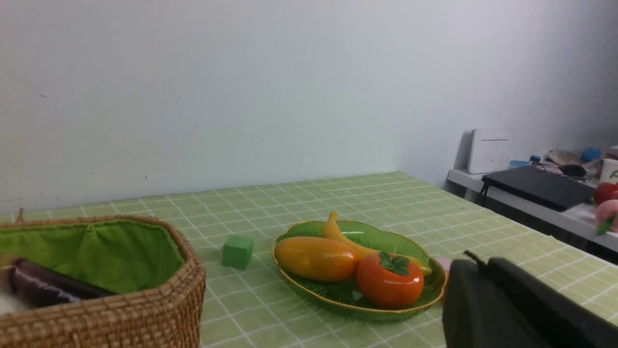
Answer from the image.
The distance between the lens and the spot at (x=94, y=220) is 17.4 inches.
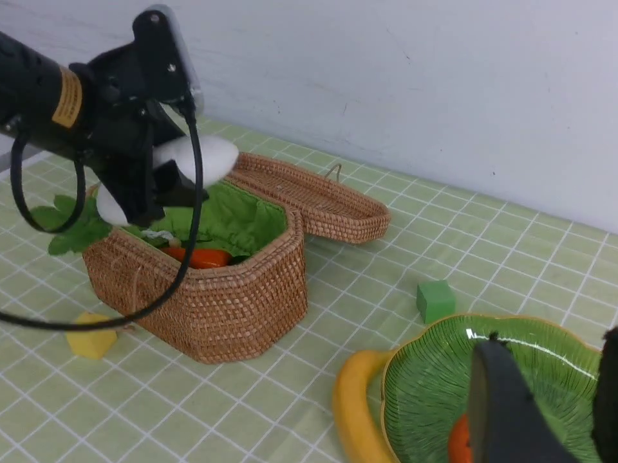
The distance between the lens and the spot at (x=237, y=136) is 43.1 inches.
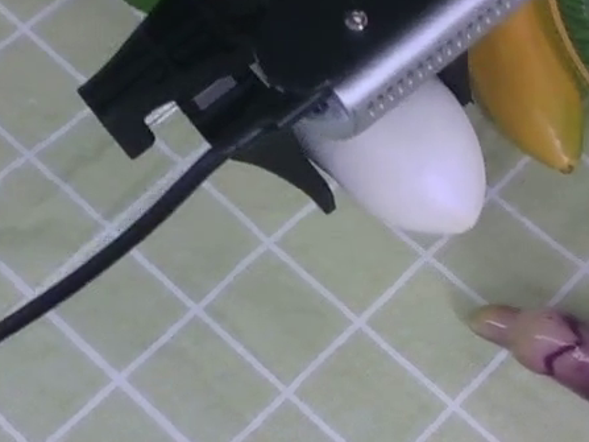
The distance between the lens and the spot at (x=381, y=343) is 17.6 inches.
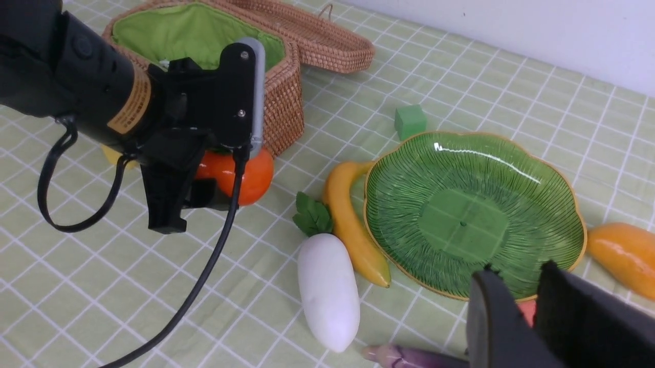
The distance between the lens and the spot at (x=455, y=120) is 27.1 inches.
